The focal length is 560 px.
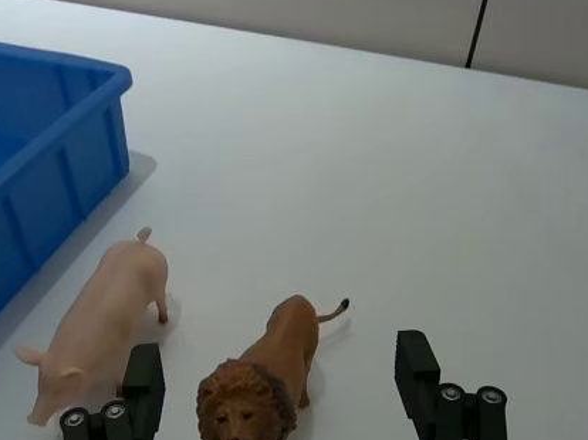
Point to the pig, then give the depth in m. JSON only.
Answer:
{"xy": [102, 330], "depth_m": 0.225}

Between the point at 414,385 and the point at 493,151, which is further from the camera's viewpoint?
the point at 493,151

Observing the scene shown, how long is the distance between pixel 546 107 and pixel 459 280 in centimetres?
21.6

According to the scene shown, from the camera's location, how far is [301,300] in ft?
0.841

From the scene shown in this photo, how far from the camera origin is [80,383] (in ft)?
0.698

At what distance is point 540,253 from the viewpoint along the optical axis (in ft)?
1.077

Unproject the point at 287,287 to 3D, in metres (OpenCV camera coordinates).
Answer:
(-0.004, 0.037, 0.305)

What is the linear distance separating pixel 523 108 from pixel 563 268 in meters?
0.177

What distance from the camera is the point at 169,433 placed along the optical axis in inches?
9.42

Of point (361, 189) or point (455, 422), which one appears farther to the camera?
point (361, 189)

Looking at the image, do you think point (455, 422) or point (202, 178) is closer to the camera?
point (455, 422)

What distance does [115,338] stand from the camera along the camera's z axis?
0.230 m

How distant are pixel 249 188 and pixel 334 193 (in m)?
0.056

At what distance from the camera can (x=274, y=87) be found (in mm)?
470

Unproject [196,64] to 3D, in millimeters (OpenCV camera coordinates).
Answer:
(-88, -139, 495)

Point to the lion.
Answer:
(262, 378)

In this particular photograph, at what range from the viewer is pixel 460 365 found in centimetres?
27.0

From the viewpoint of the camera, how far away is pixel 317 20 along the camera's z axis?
532 millimetres

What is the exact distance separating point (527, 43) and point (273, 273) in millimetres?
323
